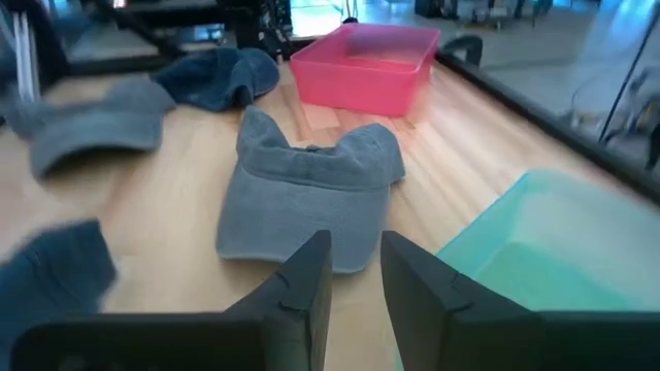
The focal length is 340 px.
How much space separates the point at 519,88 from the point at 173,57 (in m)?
2.713

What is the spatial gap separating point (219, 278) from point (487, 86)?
0.500m

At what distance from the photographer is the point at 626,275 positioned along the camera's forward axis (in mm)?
239

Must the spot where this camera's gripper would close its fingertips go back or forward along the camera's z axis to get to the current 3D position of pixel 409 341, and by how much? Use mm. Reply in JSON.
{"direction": "back", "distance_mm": 28}

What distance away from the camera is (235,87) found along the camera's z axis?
0.488m

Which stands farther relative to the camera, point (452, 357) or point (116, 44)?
point (116, 44)

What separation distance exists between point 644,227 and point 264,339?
0.922 ft

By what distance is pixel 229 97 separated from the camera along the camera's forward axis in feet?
1.630

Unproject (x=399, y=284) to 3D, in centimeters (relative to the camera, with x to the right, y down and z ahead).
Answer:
(1.9, 2.6, 8.7)

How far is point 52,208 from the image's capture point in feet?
1.100

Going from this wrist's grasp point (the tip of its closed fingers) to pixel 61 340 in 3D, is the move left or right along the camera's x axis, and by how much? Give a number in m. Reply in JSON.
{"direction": "left", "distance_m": 0.038}

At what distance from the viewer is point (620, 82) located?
2.664m

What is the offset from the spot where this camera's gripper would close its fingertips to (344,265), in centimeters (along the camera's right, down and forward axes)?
(0.2, 3.9, 13.7)

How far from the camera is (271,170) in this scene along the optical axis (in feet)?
0.954

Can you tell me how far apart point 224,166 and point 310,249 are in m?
0.326

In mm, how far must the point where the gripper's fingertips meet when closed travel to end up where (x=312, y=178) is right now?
177

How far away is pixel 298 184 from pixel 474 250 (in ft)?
0.474

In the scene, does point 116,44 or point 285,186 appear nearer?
point 285,186

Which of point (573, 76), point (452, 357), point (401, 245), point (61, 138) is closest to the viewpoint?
point (452, 357)

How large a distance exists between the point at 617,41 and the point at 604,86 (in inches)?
56.91

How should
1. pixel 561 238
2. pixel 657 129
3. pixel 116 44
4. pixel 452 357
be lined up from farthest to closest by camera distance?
1. pixel 657 129
2. pixel 116 44
3. pixel 561 238
4. pixel 452 357

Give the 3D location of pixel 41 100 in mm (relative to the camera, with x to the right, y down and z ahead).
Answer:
(-477, -144, 551)

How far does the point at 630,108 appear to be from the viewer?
7.550ft

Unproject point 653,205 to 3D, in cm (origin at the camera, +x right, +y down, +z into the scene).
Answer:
(31.4, 1.8, 32.0)

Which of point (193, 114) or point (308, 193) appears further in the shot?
point (193, 114)

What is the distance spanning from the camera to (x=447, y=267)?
80 millimetres

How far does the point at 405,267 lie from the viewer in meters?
0.082
